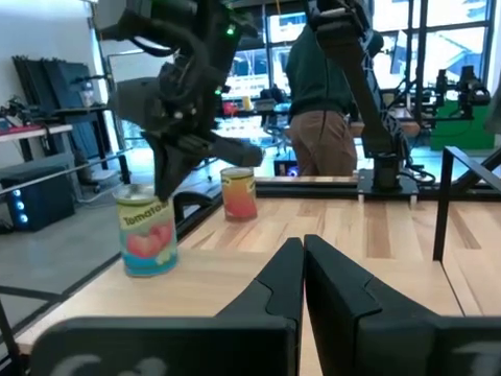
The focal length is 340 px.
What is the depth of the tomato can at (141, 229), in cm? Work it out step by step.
True span ≈ 6.1 cm
Edges: (120, 232), (174, 226)
Apparent span = √((174 - 120)² + (232 - 226)²) = 54 px
Distance = focal length · true span / apparent span = 340 · 6.1 / 54 = 38.4 cm
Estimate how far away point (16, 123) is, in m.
3.23
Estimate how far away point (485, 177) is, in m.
0.24
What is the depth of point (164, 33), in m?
0.29
